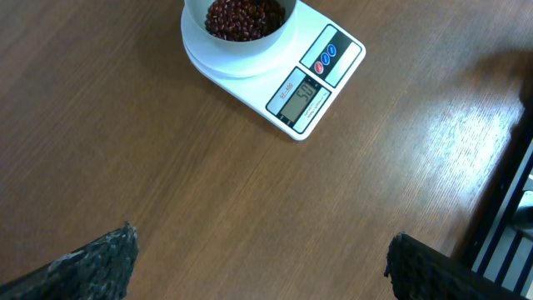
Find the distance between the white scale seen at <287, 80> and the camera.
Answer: 0.330m
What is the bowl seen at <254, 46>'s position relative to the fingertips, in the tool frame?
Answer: 0.013m to the left / 0.045m up / 0.238m forward
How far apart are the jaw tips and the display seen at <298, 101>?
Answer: 0.255m
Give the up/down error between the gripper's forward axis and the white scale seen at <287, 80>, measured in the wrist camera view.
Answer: 0.003m up
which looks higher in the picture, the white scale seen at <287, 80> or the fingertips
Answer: the white scale seen at <287, 80>
